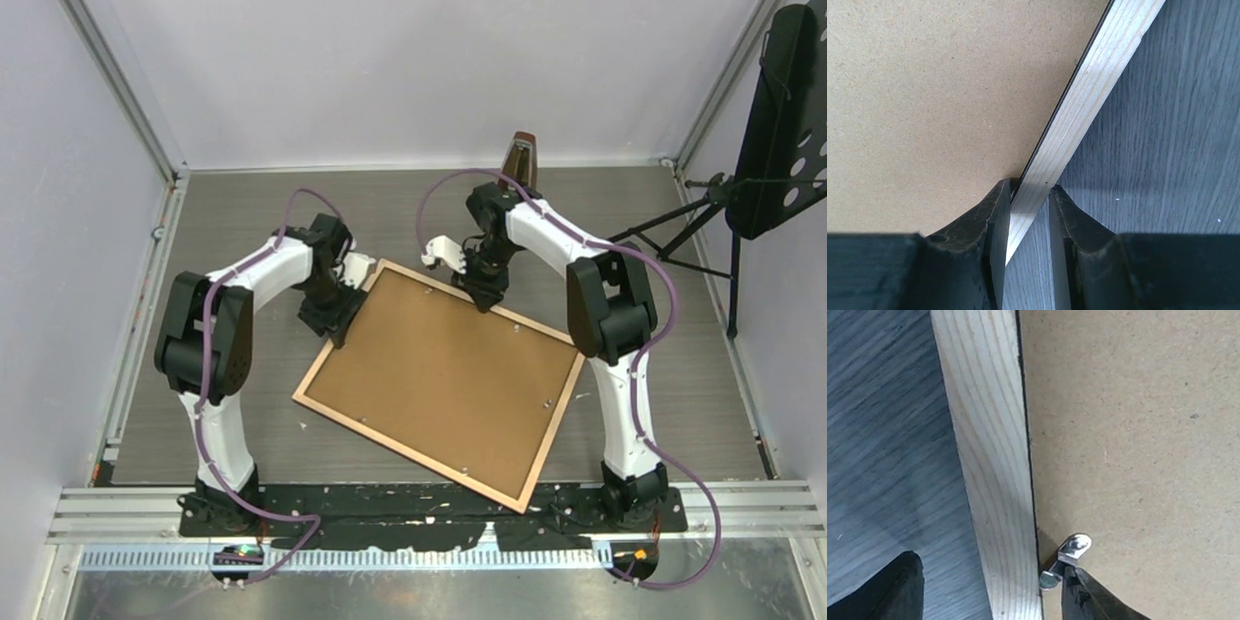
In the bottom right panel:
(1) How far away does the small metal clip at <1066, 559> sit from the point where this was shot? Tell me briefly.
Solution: Looks like 14.4 centimetres.
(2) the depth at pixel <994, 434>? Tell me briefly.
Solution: Somewhere near 10.7 centimetres.
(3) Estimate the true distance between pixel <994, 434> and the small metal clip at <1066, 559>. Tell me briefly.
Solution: Estimated: 5.4 centimetres.
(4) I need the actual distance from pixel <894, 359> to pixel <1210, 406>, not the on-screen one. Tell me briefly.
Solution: Best guess: 7.7 centimetres.
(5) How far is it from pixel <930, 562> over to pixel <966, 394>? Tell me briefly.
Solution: Best guess: 7.5 centimetres.
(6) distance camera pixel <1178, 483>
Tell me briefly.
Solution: Its depth is about 13.9 centimetres.
